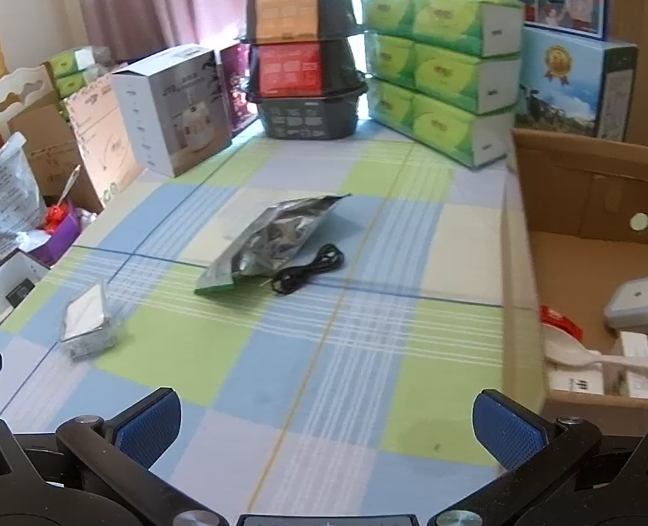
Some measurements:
Operator: How much distance separates the camera from the surface at (33, 18), in centimeters? Format: JSON
Robot: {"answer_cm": 154.8}
Operator: Which object lies further away from the lens, the surface at (171, 265) or the surface at (296, 61)? Format: JSON
Robot: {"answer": "surface at (296, 61)"}
Operator: what's the real distance the surface at (205, 63) to the surface at (353, 78)
Use centimeters. Format: JSON
Robot: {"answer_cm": 24.0}
Operator: How much distance separates the camera from the surface at (228, 171), in centimeters? Format: JSON
Robot: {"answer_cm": 69.7}
Operator: What distance separates the surface at (353, 78) from the camera, in centimeters? Format: JSON
Robot: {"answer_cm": 68.9}
Operator: From where this photo was taken, how far away is the surface at (309, 100), in centimeters? Format: JSON
Robot: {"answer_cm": 68.5}
